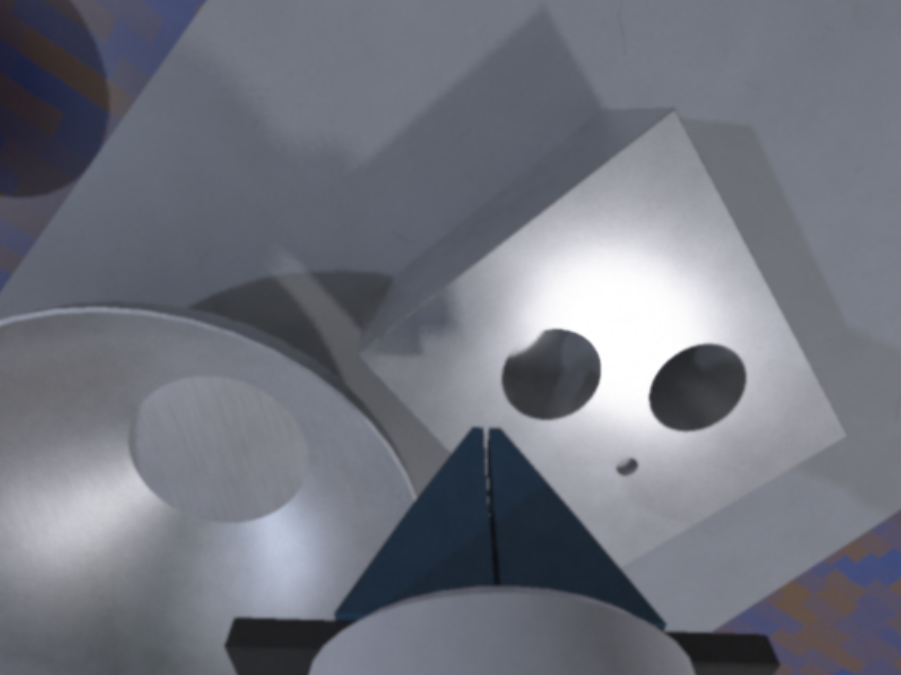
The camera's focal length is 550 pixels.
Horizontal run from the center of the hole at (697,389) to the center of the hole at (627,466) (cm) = 4 centimetres
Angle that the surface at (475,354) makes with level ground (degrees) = 0°
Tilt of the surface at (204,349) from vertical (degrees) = 49°
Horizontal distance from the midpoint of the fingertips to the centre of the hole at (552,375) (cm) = 3 centimetres
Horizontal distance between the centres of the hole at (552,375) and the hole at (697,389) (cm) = 5 centimetres
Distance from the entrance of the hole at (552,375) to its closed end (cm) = 3 centimetres
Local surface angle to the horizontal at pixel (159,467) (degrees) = 0°
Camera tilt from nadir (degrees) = 22°
